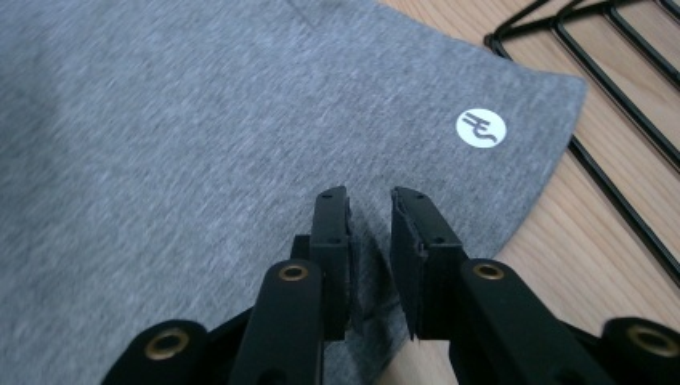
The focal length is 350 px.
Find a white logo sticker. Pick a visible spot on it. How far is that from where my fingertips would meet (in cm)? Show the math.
Where the fingertips would meet: at (366, 212), depth ≈ 11.2 cm
White logo sticker: at (481, 127), depth ≈ 13.5 cm
Ahead = object depth - fingertip depth = 13.5 - 11.2 = 2.3 cm
Right of the fingertips ≈ 4.7 cm
Down from the fingertips ≈ -3.2 cm
Total distance = √(ahead² + right² + down²) = √(2.3² + 4.7² + (-3.2)²) = 6.1 cm
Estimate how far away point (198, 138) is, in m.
0.13
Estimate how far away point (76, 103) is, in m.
0.14
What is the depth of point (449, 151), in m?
0.12
